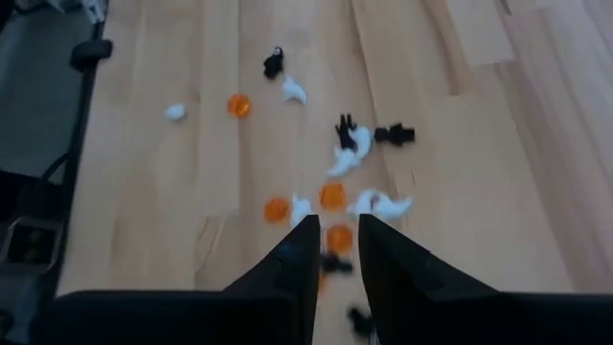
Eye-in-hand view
Q1. Estimate depth: the point at x=126, y=112. Answer in meters. Format: JSON
A1. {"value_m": 0.365}

Q2. Say which is more distant from the camera: the point at x=190, y=73 or the point at x=454, y=65. Format: JSON
A2. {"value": "point at x=190, y=73"}

Q3. I need to know if the point at x=76, y=159 is closer than 0.2 m to the camera. Format: JSON
A3. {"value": false}

Q4. Need depth of the point at x=419, y=239 from the camera. Answer in meters. Format: JSON
A4. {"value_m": 0.254}

